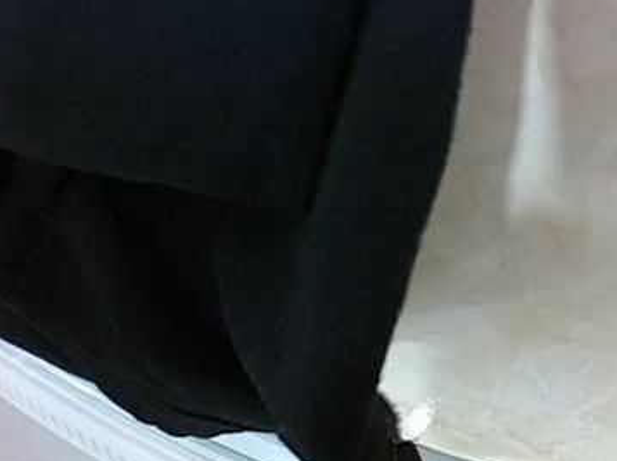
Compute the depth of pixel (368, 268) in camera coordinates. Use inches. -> 5.6 inches.
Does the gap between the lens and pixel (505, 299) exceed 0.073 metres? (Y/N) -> Y.
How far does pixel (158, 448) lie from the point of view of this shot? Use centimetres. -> 28.7 centimetres.
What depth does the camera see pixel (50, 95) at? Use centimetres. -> 16.4 centimetres.
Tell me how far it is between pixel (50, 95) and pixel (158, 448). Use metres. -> 0.195 metres.
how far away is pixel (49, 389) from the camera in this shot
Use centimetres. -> 31.6 centimetres.
